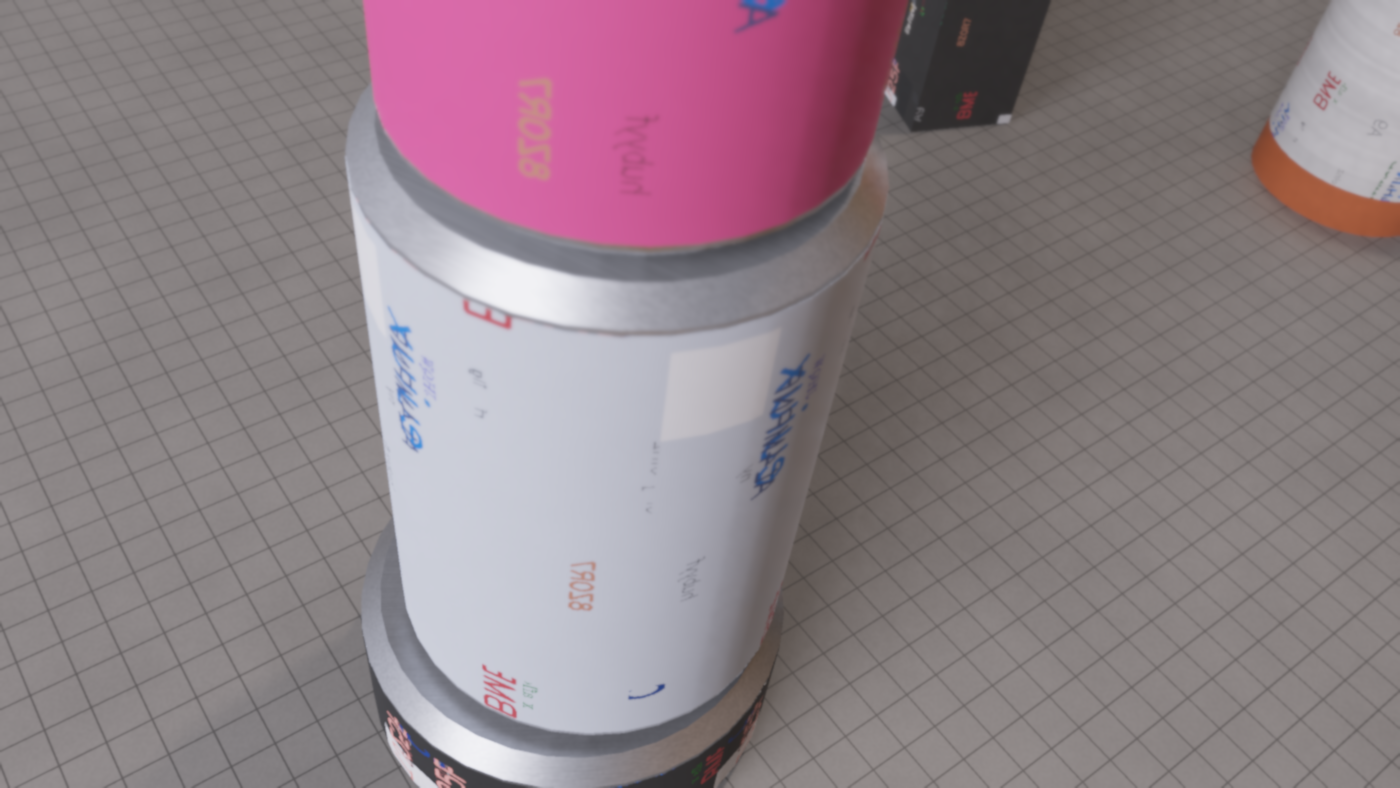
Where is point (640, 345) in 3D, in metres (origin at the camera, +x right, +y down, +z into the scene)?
(-0.007, -0.006, 0.145)

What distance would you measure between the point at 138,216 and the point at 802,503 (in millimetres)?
243

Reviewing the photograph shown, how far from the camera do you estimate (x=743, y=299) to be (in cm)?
14.7

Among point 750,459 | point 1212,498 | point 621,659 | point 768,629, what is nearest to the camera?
point 750,459

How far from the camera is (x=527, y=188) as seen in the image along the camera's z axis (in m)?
0.136

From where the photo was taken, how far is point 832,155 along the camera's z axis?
0.471 feet

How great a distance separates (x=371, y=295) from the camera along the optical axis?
0.165 m

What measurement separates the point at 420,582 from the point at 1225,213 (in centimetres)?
31.7

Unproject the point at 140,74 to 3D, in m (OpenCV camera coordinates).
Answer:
(-0.183, -0.105, 0.399)

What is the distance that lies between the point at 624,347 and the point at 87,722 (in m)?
0.173

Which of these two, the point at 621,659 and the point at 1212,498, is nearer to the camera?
the point at 621,659

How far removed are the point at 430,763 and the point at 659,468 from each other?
0.100 metres

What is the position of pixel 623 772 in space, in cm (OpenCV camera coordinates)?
(-1.4, 6.9, 22.1)

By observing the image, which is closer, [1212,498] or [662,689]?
[662,689]

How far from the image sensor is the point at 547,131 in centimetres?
12.9

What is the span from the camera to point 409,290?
0.499 ft

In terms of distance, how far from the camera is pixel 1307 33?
1.641ft

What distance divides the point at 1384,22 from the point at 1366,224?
2.74 inches

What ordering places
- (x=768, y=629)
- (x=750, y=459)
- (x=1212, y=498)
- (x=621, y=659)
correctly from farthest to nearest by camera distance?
(x=1212, y=498) > (x=768, y=629) > (x=621, y=659) > (x=750, y=459)

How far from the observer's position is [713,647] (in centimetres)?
20.9

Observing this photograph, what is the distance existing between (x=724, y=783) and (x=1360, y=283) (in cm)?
27.5

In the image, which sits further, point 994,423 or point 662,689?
point 994,423

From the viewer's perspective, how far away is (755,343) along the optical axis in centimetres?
15.1
